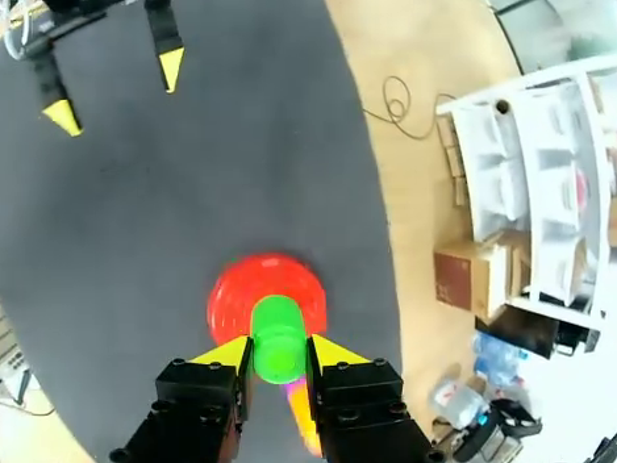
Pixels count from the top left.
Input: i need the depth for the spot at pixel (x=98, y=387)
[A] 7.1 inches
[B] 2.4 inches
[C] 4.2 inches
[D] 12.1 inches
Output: [D] 12.1 inches
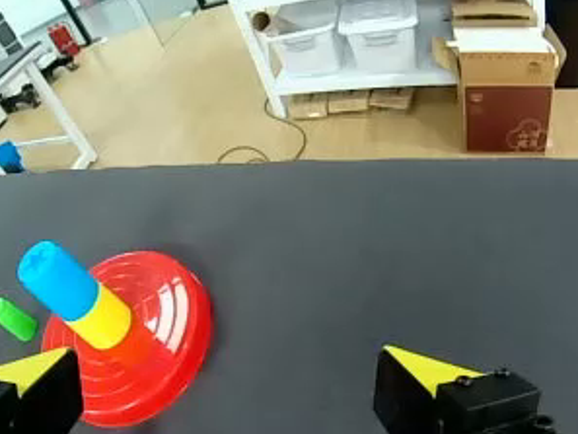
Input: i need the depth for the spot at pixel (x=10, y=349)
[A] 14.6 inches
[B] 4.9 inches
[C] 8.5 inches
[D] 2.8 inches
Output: [A] 14.6 inches
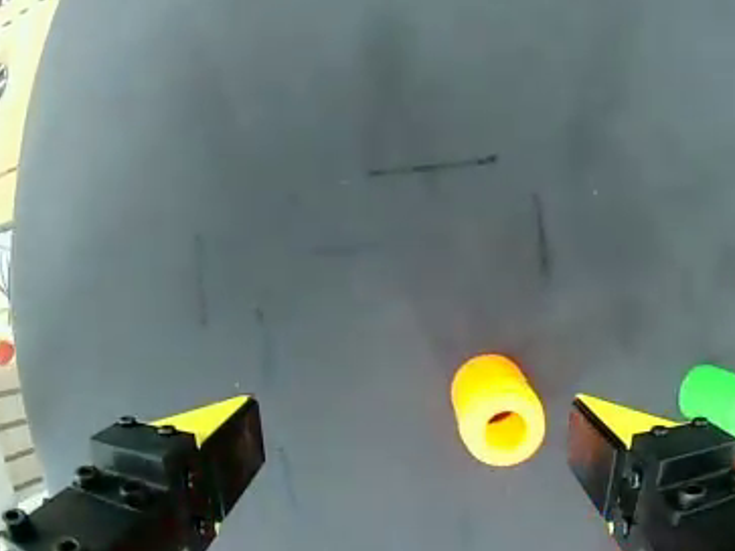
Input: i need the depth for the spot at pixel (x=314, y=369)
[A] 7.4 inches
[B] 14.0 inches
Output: [A] 7.4 inches
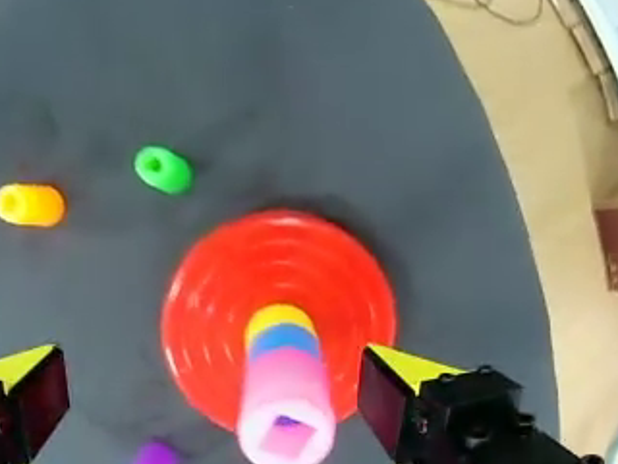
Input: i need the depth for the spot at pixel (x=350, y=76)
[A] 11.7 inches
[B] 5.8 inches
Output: [A] 11.7 inches
